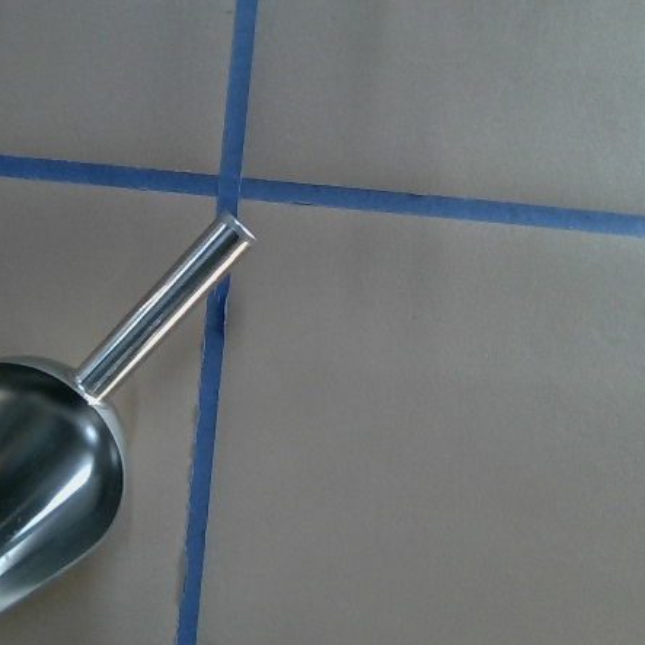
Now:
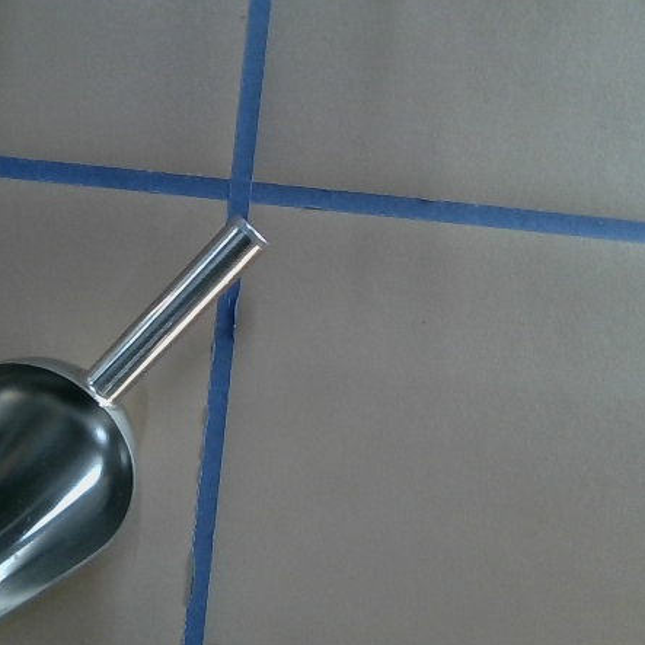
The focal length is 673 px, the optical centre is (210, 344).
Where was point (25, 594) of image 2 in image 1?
[16, 594]
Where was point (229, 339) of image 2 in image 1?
[219, 337]
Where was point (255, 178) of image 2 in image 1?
[244, 174]
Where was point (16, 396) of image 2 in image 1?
[5, 396]
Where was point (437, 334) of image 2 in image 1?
[428, 329]
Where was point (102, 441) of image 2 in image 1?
[92, 440]
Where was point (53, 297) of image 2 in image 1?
[41, 296]
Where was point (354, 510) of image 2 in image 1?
[346, 506]
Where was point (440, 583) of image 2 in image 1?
[433, 578]
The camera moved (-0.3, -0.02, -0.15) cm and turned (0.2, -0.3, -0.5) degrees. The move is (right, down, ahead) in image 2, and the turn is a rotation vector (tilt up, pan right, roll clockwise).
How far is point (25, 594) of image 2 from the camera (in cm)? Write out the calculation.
In image 1: (16, 594)
Lens distortion: small
Corrected for the turn = (16, 594) rotated by (-0.2, 0.3, 0.5) degrees = (17, 595)
Disparity in x = 17 − 25 = -8 px, too small to triangulate
Depth ≈ 31.3 cm
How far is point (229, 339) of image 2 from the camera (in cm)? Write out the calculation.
In image 1: (219, 337)
Lens distortion: small
Corrected for the turn = (219, 337) rotated by (-0.2, 0.3, 0.5) degrees = (223, 339)
Disparity in x = 223 − 229 = -6 px, too small to triangulate
Depth ≈ 32.8 cm
